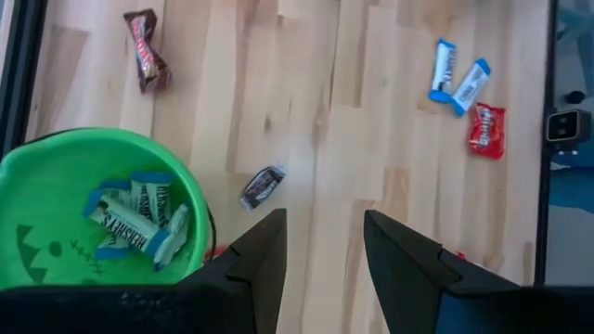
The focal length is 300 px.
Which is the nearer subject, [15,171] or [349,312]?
[15,171]

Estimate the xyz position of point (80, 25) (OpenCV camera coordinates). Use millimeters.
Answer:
(-265, -174, 359)

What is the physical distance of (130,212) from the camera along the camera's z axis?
321mm

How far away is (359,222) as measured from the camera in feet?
1.374

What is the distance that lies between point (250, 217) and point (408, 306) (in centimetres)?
33.1

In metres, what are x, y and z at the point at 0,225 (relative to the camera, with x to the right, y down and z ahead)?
(-0.235, 0.044, 0.234)

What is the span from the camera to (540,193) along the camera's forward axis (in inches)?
18.89

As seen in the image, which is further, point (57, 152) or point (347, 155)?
point (347, 155)

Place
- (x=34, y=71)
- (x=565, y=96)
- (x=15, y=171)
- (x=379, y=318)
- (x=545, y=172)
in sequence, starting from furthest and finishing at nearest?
(x=565, y=96), (x=545, y=172), (x=379, y=318), (x=34, y=71), (x=15, y=171)

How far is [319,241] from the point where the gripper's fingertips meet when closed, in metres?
0.308

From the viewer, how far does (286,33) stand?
410mm

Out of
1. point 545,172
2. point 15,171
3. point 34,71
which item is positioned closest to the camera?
point 15,171

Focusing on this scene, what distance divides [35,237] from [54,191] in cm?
4.2

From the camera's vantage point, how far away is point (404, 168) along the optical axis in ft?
1.429

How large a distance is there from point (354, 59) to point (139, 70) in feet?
0.919

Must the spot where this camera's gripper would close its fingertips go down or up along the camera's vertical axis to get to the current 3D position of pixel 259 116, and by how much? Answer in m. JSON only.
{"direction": "up", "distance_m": 0.090}

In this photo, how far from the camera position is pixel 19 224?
0.816 ft

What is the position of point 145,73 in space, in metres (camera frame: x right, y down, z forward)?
(-0.183, -0.114, 0.353)

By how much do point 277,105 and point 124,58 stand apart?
19.5 centimetres

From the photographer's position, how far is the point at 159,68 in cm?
35.4

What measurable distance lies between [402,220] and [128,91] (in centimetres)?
40.1

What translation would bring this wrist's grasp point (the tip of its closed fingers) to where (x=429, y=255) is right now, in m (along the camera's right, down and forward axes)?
(0.020, 0.001, -0.039)

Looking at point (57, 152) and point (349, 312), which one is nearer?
point (57, 152)

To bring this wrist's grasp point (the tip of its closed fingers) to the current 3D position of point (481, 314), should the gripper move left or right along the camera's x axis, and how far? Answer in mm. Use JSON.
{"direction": "right", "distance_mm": 19}

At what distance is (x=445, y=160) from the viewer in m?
0.449

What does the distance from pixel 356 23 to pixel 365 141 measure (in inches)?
6.73

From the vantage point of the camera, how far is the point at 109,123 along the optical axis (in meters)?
0.361
